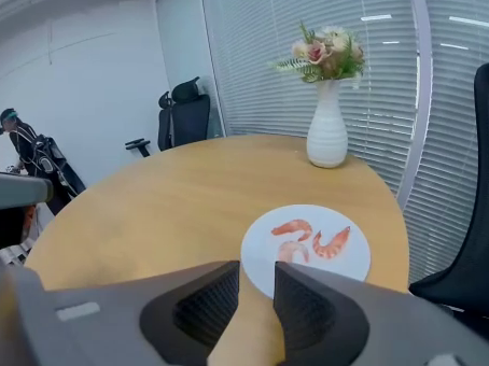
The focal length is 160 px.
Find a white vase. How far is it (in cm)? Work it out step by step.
Position in the image: (327, 140)
Endpoints: (311, 123), (344, 123)
Size in pixels = 344 - 311 = 33 px
True size ~ 7.3 cm
Depth = focal length * true size / size in pixels = 160 * 7.3 / 33 = 35.4 cm
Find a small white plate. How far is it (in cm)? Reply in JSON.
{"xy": [261, 247], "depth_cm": 19.0}
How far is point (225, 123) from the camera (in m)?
1.106
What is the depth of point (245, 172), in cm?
40.9
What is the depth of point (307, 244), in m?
0.187
